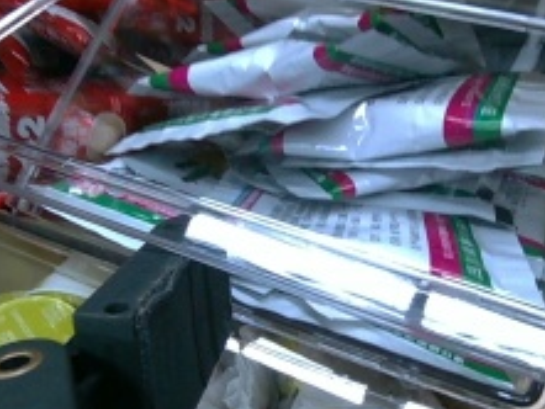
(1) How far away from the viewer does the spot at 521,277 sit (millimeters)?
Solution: 111mm
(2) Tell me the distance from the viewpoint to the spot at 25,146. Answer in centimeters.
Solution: 14.6cm
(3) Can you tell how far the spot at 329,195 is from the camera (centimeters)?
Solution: 13.6cm
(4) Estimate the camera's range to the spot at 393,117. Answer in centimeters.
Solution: 13.2cm
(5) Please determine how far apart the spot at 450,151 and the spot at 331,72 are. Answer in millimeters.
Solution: 35mm
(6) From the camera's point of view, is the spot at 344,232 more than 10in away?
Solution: No
